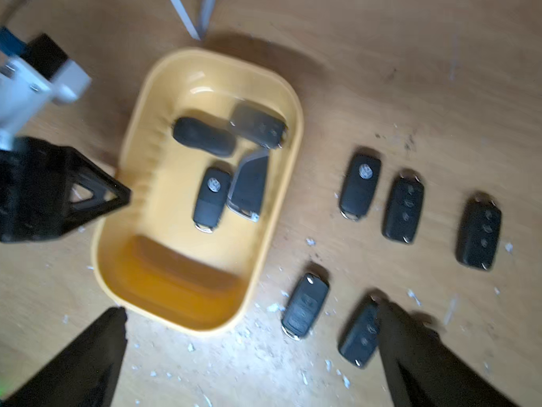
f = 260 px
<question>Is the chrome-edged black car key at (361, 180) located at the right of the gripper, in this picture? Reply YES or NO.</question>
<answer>YES</answer>
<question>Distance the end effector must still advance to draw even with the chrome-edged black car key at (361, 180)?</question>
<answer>About 191 mm</answer>
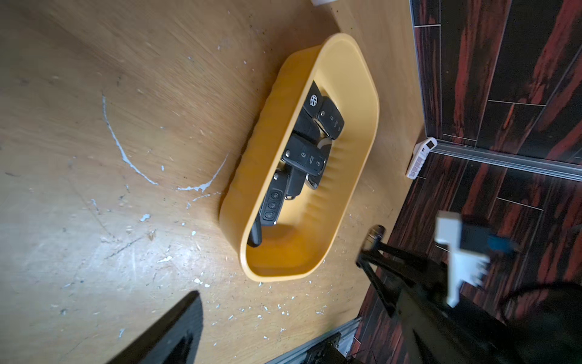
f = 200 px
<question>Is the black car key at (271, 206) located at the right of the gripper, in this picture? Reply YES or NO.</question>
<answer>NO</answer>
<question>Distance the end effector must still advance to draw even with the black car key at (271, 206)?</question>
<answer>About 153 mm</answer>
